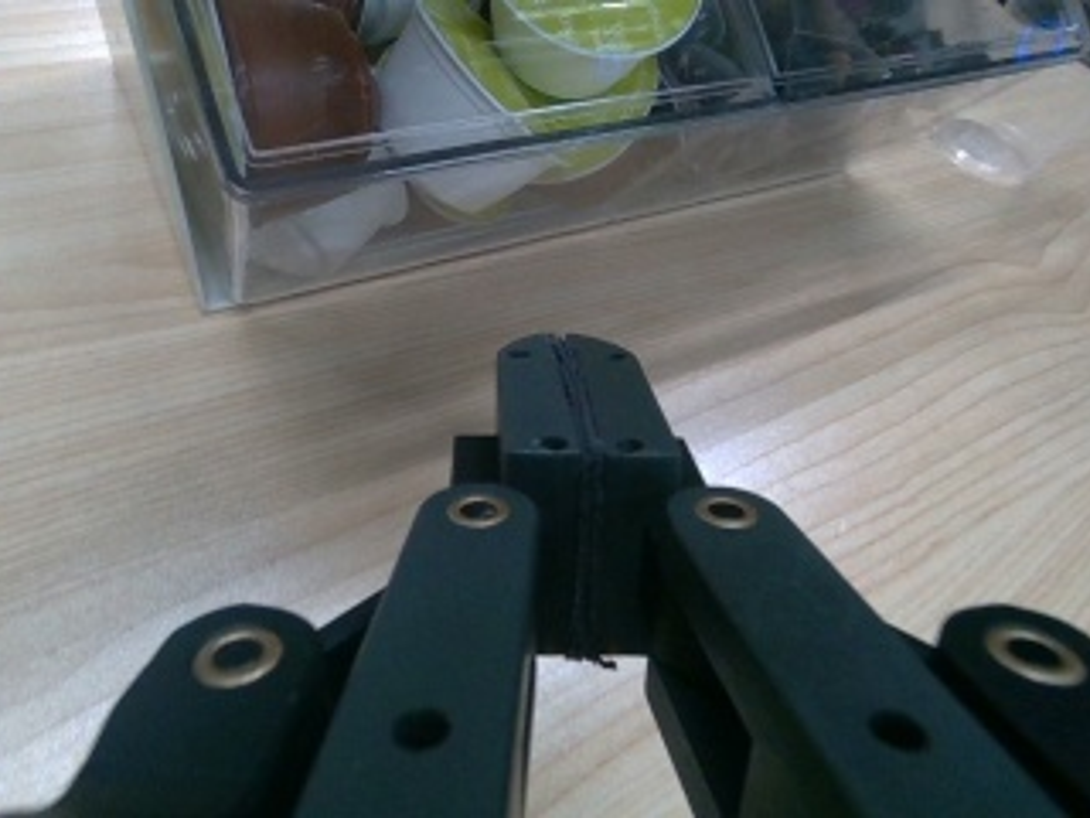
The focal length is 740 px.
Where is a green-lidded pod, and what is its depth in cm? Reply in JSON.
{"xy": [590, 39], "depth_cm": 16.3}
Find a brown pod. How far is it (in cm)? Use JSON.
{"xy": [304, 69], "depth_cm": 14.5}
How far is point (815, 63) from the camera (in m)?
0.21
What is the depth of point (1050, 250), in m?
0.30
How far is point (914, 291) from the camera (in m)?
0.27
